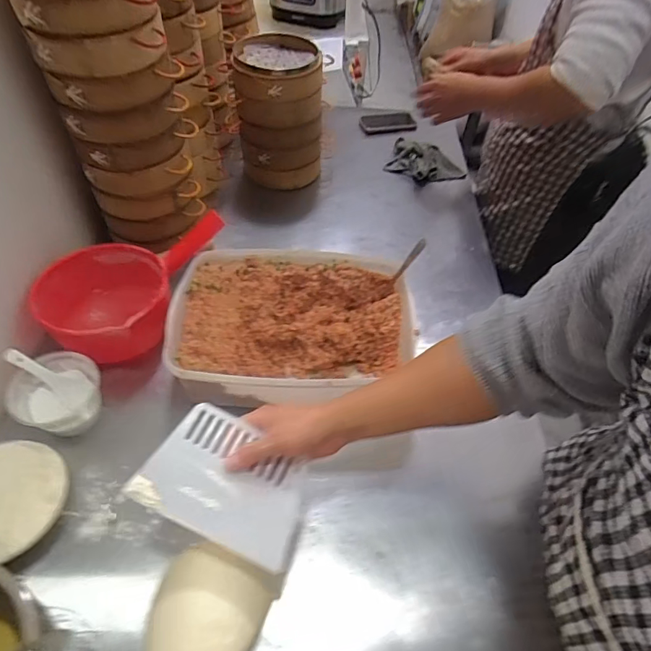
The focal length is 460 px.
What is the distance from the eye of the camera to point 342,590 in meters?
0.557

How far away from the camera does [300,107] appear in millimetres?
947

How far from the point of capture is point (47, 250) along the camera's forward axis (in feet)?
2.739

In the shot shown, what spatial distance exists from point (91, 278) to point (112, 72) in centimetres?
33.6

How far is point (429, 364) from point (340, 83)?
1125 millimetres

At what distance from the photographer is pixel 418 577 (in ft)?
1.862

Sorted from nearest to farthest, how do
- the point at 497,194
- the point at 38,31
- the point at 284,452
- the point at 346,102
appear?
the point at 284,452 < the point at 38,31 < the point at 497,194 < the point at 346,102

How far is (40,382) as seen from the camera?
26.24 inches

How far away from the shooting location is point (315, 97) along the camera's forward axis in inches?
37.87

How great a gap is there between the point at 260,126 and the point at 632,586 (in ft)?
3.069

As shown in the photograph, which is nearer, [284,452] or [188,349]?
[284,452]

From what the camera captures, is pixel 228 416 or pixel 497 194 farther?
pixel 497 194

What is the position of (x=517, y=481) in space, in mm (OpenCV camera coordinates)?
(281, 227, 663)

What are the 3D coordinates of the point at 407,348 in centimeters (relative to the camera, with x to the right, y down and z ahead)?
(13.5, 3.8, 75.0)

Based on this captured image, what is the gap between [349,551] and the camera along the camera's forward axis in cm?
58.0

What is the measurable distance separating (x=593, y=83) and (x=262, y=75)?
22.29 inches

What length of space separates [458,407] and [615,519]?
178 millimetres

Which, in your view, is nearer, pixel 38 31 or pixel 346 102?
pixel 38 31

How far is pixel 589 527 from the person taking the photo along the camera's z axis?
0.400m

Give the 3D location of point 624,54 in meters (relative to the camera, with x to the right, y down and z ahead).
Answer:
(0.438, -0.397, 0.673)

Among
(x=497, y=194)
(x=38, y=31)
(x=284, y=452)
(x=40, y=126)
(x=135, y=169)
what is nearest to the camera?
(x=284, y=452)

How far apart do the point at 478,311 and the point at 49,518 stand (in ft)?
2.417

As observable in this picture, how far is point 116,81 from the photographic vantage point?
2.117 ft
